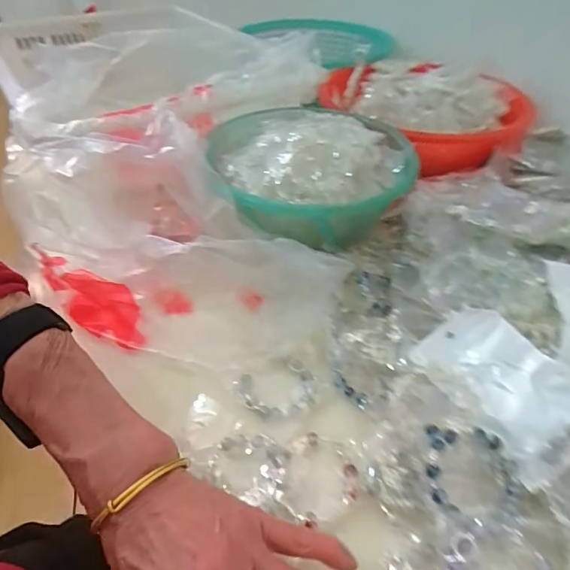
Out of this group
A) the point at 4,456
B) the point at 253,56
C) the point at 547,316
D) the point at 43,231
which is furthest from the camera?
the point at 4,456

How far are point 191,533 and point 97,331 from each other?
225mm

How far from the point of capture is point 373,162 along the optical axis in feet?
1.443

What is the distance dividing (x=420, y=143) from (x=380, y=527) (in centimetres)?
42.2

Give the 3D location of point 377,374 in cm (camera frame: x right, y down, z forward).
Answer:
(7.6, 7.2, 33.9)

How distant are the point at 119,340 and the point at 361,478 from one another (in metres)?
0.239

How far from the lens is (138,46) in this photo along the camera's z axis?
0.526 m

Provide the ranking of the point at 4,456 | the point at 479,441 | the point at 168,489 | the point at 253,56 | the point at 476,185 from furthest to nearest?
the point at 4,456
the point at 253,56
the point at 476,185
the point at 479,441
the point at 168,489

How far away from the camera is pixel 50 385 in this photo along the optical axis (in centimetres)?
25.8

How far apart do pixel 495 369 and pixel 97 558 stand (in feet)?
1.428

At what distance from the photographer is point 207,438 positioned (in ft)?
1.030

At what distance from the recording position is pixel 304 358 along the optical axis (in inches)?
14.26

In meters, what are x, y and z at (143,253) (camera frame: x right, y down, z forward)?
(-0.112, -0.025, 0.330)

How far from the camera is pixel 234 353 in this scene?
1.196ft

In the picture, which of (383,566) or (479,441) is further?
(479,441)

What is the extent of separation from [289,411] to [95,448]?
0.477 ft

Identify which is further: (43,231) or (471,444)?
(43,231)

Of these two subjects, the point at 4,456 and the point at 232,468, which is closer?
the point at 232,468

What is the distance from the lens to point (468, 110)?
571 millimetres

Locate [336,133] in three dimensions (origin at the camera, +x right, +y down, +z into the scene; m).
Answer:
(0.054, -0.158, 0.435)

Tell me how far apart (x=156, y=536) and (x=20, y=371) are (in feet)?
0.420

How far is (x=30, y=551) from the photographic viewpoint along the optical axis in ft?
1.406

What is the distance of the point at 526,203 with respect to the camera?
0.454m
